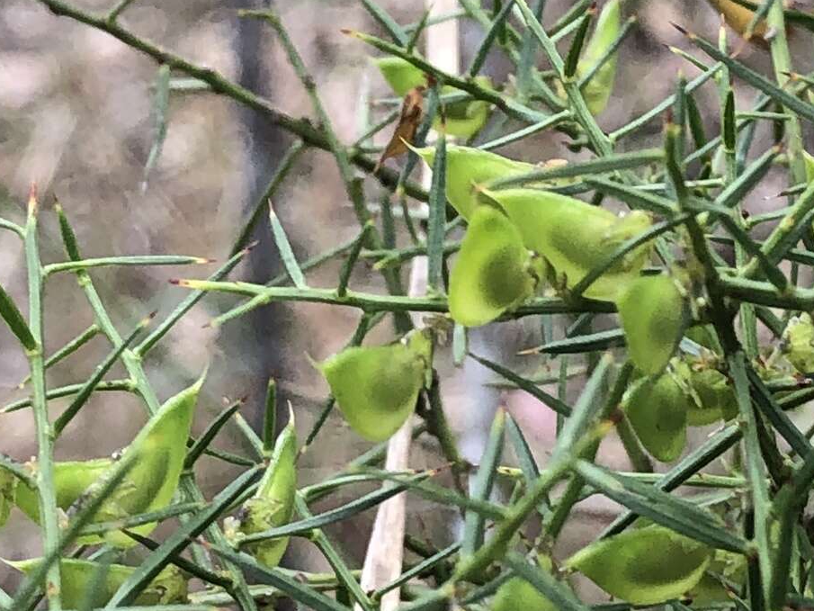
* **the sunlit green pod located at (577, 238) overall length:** 0.013 m.
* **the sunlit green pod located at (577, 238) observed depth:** 0.174 m.
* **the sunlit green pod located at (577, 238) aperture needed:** 0.007 m.
